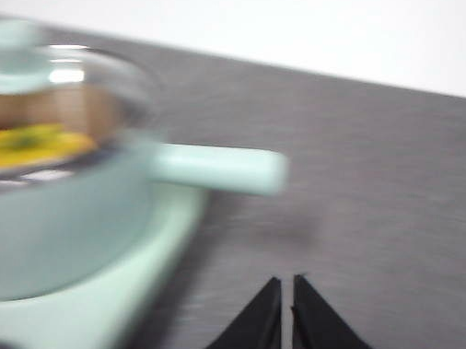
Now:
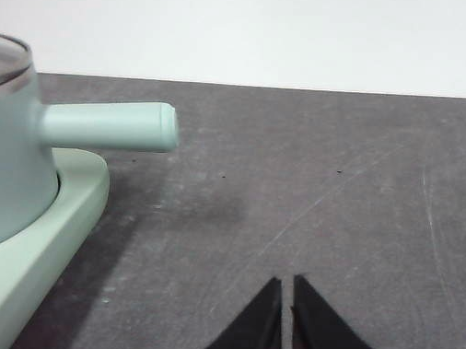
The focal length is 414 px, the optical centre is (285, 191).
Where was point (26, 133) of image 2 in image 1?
[148, 174]
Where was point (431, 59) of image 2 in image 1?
out of view
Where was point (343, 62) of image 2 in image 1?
[437, 63]
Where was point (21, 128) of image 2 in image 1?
[145, 170]
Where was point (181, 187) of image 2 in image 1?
[265, 198]
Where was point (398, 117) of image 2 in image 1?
out of view
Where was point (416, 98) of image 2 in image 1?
out of view
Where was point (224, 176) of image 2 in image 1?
[305, 189]
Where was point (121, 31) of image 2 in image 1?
[213, 9]
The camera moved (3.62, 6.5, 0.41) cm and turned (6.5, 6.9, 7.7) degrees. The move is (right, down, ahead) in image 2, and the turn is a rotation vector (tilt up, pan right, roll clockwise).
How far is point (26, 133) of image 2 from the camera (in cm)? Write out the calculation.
In image 1: (148, 174)
Lens distortion: small
Corrected for the turn = (148, 174) rotated by (-6.5, -6.9, -7.7) degrees = (92, 244)
Disparity in y = 244 - 133 = 111 px
Pixels from centre = 244 - 191 = 53 px
Depth = (focal length * move down - pixels from centre * move ahead) / disparity = (414 * 6.5 - 53 * 0.41) / 111 = (2691 - 21.73) / 111 = 2669.27 / 111 = 24.0 cm
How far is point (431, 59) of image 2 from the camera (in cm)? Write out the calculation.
In image 1: out of view, so can't triangulate
Estimated depth ≈ 68.4 cm
